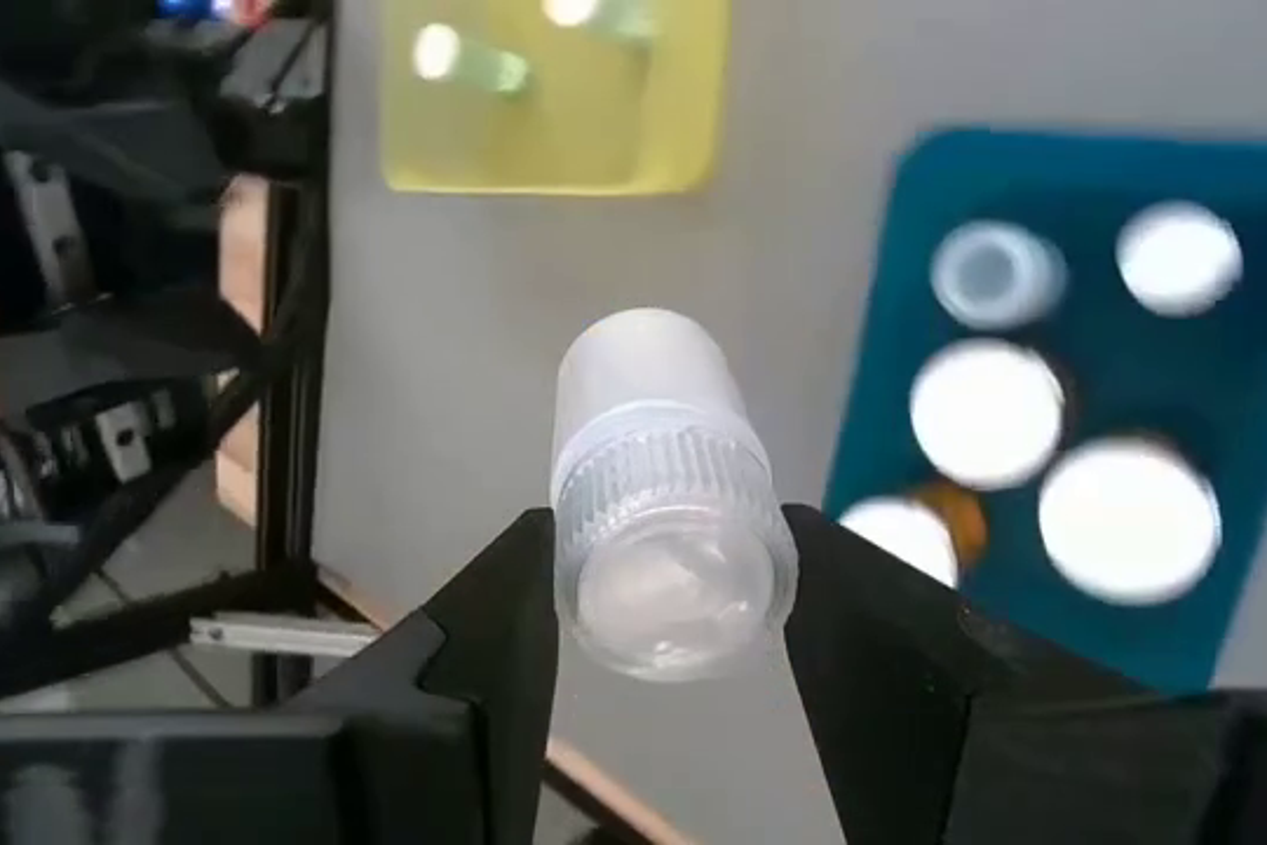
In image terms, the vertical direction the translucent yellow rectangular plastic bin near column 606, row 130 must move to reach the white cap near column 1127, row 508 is down.
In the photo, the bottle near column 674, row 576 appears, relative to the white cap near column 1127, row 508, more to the left.
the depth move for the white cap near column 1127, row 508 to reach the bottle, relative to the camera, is closer
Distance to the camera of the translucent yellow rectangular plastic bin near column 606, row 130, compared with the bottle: farther.
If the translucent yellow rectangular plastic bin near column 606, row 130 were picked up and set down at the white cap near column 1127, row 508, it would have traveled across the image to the right.
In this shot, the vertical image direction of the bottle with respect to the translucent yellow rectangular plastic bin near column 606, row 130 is down.
